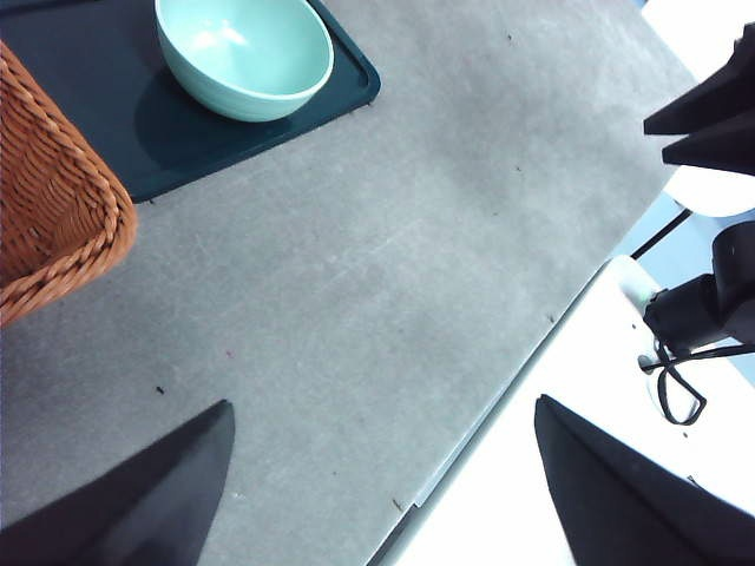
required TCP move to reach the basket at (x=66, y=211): Left: 16.7cm, up: 0.8cm, forward: 16.9cm
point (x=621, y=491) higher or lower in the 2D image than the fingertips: Lower
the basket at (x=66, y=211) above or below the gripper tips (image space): Above
